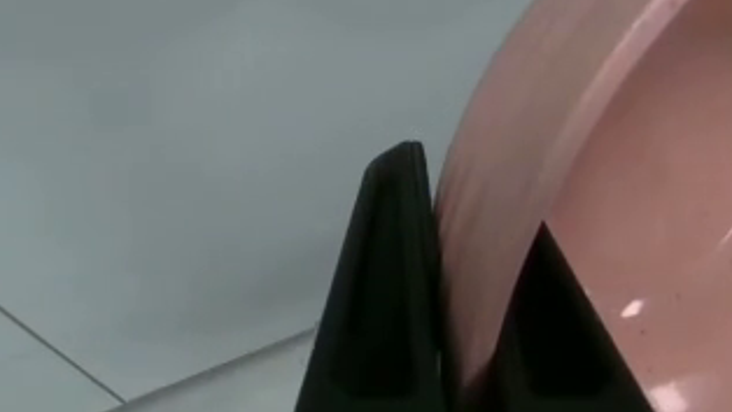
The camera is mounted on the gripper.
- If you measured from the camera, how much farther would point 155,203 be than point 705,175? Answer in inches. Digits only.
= 11.9
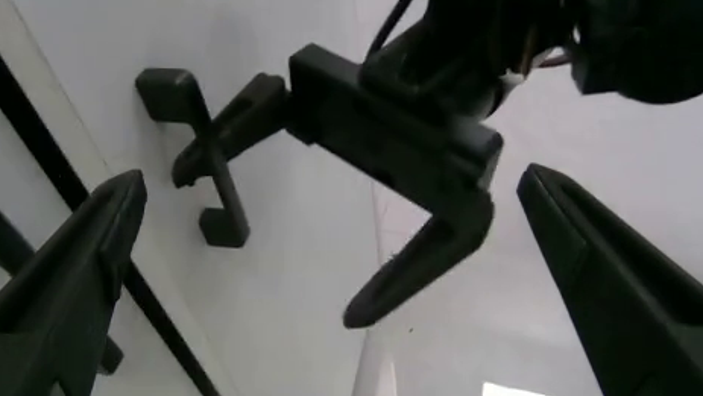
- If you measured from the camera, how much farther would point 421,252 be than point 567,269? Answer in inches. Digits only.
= 4.8
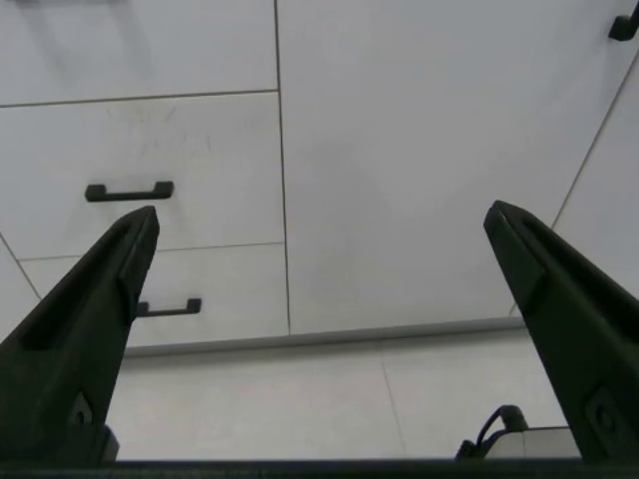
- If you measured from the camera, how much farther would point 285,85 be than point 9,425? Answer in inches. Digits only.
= 16.0
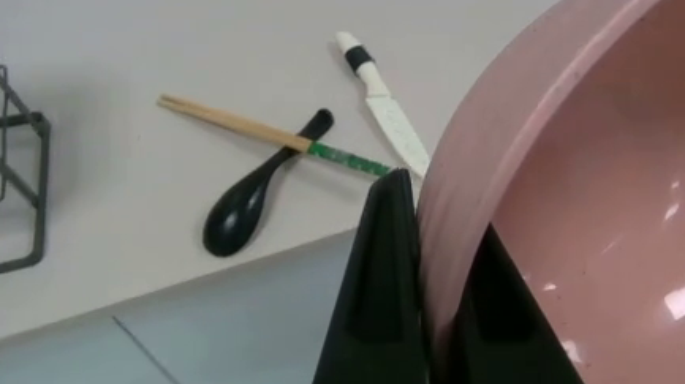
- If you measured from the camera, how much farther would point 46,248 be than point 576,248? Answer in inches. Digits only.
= 10.2
